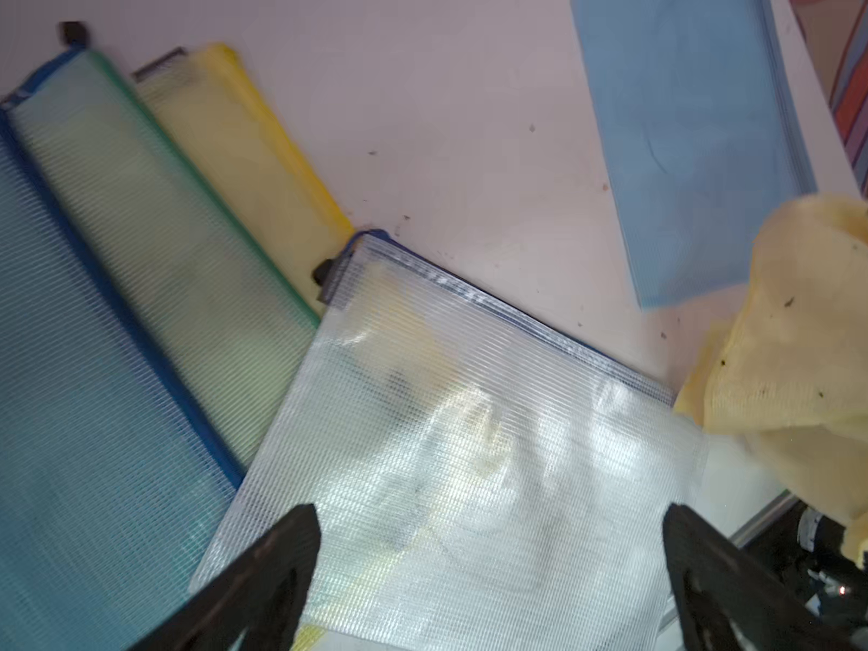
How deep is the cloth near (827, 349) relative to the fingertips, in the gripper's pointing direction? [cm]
Roughly 12.7 centimeters.
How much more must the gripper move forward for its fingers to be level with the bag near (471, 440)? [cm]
14.4 centimeters ahead.
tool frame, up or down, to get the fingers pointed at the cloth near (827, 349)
It's down.
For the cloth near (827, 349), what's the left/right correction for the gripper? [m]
Just about 0.208 meters right.
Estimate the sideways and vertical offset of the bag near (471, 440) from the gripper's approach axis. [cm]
Shift 0.9 centimeters left and 11.1 centimeters down.
